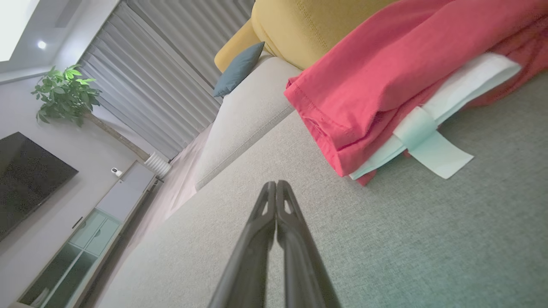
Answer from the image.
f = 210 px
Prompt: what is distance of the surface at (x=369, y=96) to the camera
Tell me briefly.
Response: About 0.5 feet from the camera.

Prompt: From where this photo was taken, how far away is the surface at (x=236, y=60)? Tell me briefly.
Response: Around 5.7 feet.

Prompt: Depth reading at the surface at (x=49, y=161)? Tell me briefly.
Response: The depth is 7.4 feet.

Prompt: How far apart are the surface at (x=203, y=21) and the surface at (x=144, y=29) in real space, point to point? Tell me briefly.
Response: They're about 2.9 feet apart.

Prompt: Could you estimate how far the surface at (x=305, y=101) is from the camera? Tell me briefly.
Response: Close to 0.7 feet.

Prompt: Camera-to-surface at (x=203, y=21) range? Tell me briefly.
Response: Close to 10.2 feet.

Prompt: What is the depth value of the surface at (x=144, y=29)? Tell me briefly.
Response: 10.1 feet or so.

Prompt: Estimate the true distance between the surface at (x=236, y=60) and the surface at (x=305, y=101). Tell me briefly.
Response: Looks like 5.9 feet.

